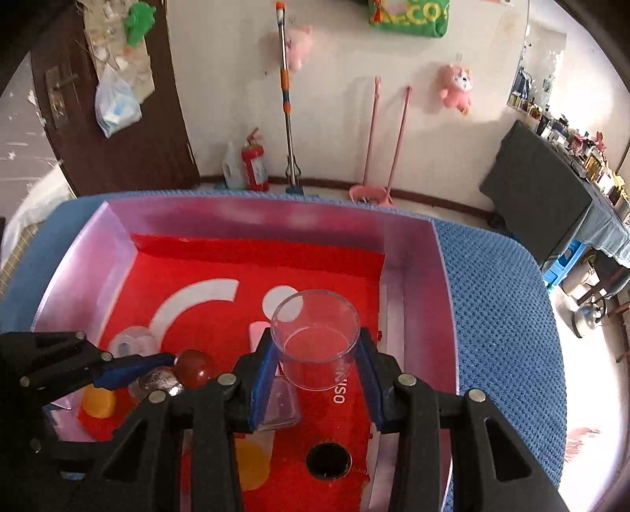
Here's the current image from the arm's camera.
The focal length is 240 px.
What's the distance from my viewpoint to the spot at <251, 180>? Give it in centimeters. The depth is 127.4cm.
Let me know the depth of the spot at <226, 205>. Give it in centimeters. Around 17.3cm.
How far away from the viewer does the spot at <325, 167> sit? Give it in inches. Depth: 50.4in.
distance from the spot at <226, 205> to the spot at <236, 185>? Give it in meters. Somewhere around 1.350m.
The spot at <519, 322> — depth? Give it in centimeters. The camera is 18.4cm from the spot at <519, 322>.
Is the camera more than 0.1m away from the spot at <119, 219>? yes
